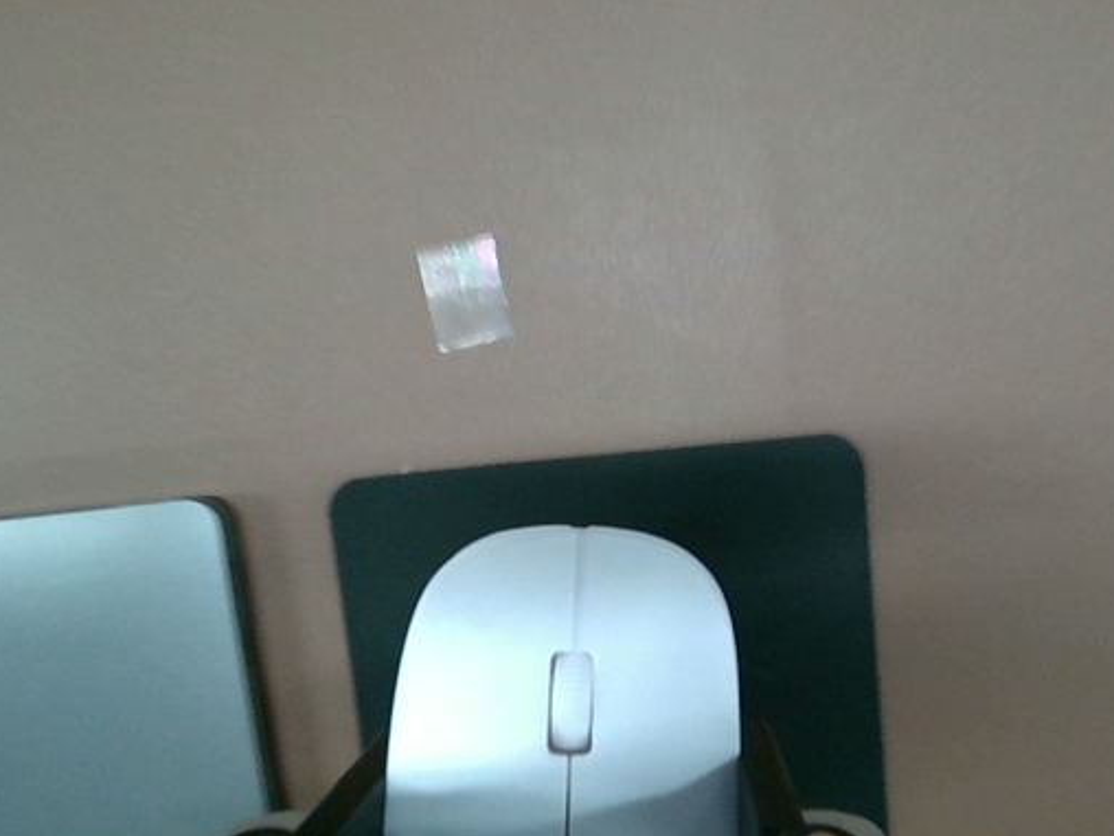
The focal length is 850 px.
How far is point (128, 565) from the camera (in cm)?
25.3
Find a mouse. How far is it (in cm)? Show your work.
Location: (562, 762)
Edge pixels: (389, 742), (740, 742)
Size in the image = 740 − 389 = 351 px
Physical size ≈ 5.7 cm
Distance from the camera = focal length × physical size ÷ size in the image = 850 × 5.7 ÷ 351 = 13.8 cm
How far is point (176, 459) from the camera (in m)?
0.259
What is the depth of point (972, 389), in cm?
24.7
